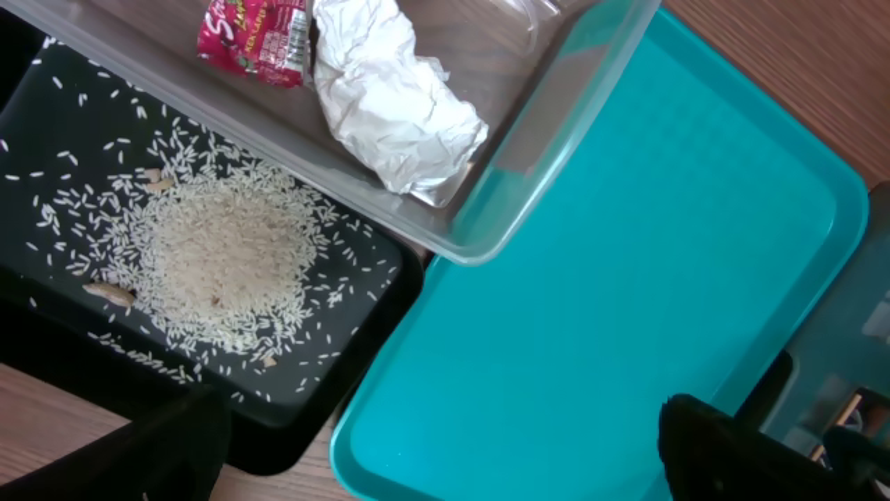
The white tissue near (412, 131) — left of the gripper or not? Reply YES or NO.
YES
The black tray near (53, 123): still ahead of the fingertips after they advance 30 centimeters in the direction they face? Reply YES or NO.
NO
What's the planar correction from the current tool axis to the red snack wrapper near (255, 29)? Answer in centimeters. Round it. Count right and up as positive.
[-11, 7]
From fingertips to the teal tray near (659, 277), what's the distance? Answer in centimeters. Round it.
32
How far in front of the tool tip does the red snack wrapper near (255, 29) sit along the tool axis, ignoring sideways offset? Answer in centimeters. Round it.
22
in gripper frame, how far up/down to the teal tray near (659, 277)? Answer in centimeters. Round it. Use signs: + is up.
-11
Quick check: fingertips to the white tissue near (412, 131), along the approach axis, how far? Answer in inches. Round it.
7
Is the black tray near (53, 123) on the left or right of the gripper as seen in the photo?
left
